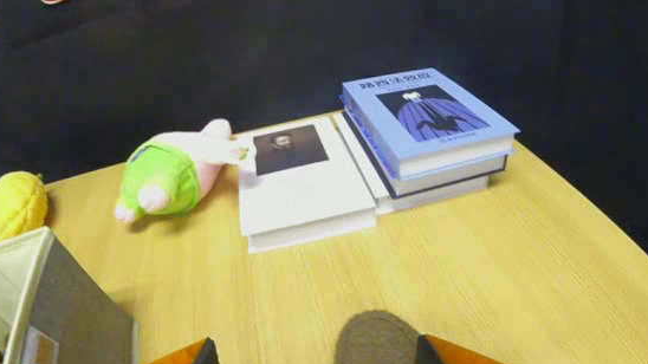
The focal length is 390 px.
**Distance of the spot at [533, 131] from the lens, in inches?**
36.0 inches or so.

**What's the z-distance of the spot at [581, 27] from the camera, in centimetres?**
Close to 71.9 centimetres.

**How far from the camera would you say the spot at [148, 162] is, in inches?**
Its depth is about 18.4 inches.

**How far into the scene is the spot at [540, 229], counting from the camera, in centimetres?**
Its depth is about 42.6 centimetres.

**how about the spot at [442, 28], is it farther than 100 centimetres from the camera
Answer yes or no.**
No

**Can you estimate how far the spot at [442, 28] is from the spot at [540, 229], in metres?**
I get 0.552 metres.

